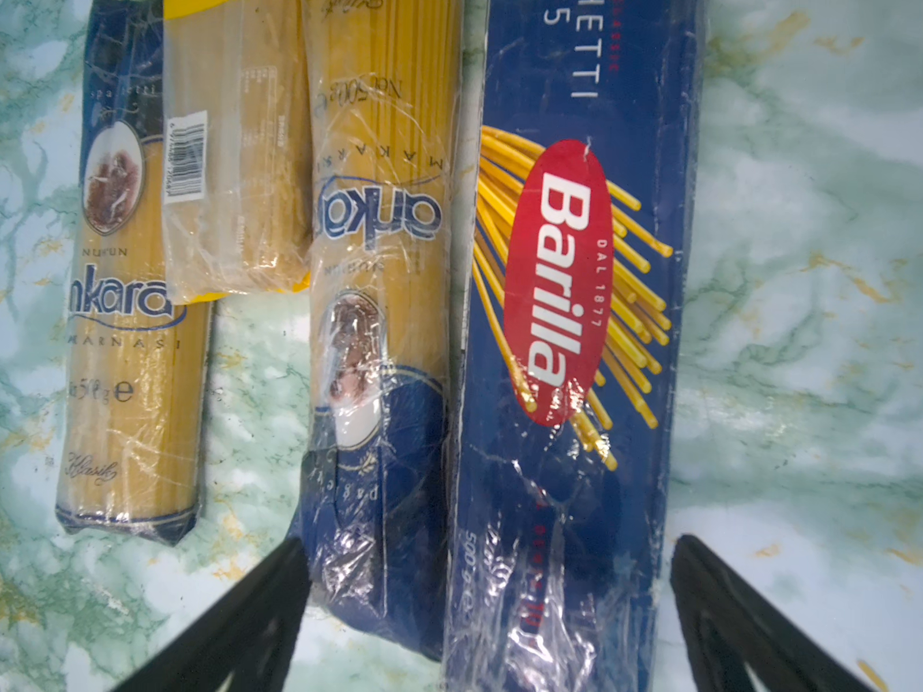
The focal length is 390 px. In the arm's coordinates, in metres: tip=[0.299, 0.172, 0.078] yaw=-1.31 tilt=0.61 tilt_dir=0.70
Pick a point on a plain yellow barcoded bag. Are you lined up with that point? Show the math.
Plain yellow barcoded bag: pixel (233, 150)
Where the gripper would land, going straight down: (509, 514)
Offset right in the picture ≈ -0.125 m
Offset up in the picture ≈ 0.132 m
Picture right, in the arm's axes = (cos(yaw), sin(yaw)) = (cos(-1.31), sin(-1.31)) = (0.258, -0.966)
Picture up, in the arm's axes = (-sin(yaw), cos(yaw)) = (0.966, 0.258)
Move = offset right · picture right + offset up · picture up = -0.125 · (0.258, -0.966) + 0.132 · (0.966, 0.258) = (0.095, 0.155) m
New position = tip + move = (0.299, 0.172) + (0.095, 0.155) = (0.394, 0.327) m
Length of the move = √(0.095² + 0.155²) = 0.182 m
Lined up (within 0.02 m)? 0.182 ≥ 0.02, so no
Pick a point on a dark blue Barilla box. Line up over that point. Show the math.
Dark blue Barilla box: pixel (574, 300)
Where the gripper would land, going straight down: (509, 514)
Offset right in the picture ≈ 0.021 m
Offset up in the picture ≈ 0.062 m
Picture right, in the arm's axes = (cos(yaw), sin(yaw)) = (cos(-1.31), sin(-1.31)) = (0.258, -0.966)
Picture up, in the arm's axes = (-sin(yaw), cos(yaw)) = (0.966, 0.258)
Move = offset right · picture right + offset up · picture up = 0.021 · (0.258, -0.966) + 0.062 · (0.966, 0.258) = (0.065, -0.004) m
New position = tip + move = (0.299, 0.172) + (0.065, -0.004) = (0.364, 0.168) m
Length of the move = √(0.065² + (-0.004)²) = 0.065 m
Already lined up (within 0.02 m)? 0.065 ≥ 0.02, so no
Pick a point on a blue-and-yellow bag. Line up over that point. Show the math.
Blue-and-yellow bag: pixel (124, 300)
Where the gripper would land, going straight down: (509, 514)
Offset right in the picture ≈ -0.200 m
Offset up in the picture ≈ 0.074 m
Picture right, in the arm's axes = (cos(yaw), sin(yaw)) = (cos(-1.31), sin(-1.31)) = (0.258, -0.966)
Picture up, in the arm's axes = (-sin(yaw), cos(yaw)) = (0.966, 0.258)
Move = offset right · picture right + offset up · picture up = -0.200 · (0.258, -0.966) + 0.074 · (0.966, 0.258) = (0.020, 0.212) m
New position = tip + move = (0.299, 0.172) + (0.020, 0.212) = (0.319, 0.384) m
Length of the move = √(0.020² + 0.212²) = 0.213 m
Already lined up (within 0.02 m)? 0.213 ≥ 0.02, so no
